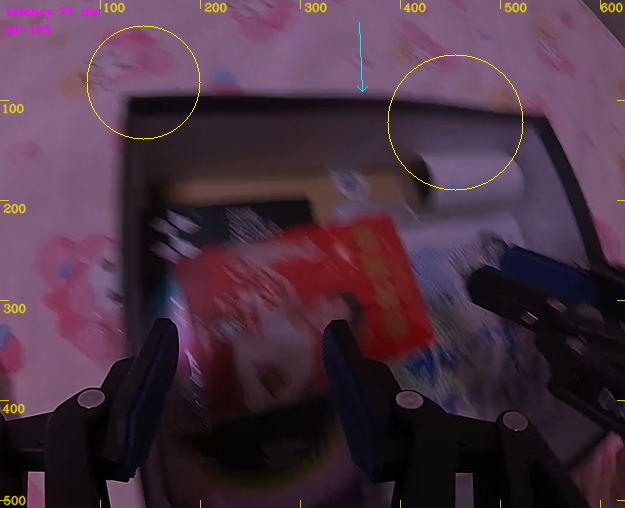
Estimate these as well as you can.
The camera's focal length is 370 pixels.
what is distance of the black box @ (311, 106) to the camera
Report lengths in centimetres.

18.5 centimeters

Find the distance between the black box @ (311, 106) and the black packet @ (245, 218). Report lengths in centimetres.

7.3 centimeters

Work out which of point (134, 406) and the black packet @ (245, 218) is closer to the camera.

point (134, 406)

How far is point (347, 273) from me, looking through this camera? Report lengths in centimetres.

21.4 centimeters

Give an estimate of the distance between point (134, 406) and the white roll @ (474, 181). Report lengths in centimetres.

25.7 centimeters

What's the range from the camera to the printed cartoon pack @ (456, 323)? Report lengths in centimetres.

23.2 centimeters

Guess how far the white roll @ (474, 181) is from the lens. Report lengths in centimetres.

25.3 centimeters

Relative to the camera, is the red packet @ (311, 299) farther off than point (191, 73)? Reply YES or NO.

NO

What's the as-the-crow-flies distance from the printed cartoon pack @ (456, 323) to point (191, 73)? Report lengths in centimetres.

27.7 centimeters

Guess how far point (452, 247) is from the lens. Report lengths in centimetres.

24.8 centimeters

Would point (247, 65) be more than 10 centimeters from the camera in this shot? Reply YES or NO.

YES

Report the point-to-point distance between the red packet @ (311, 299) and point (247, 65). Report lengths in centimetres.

21.3 centimeters

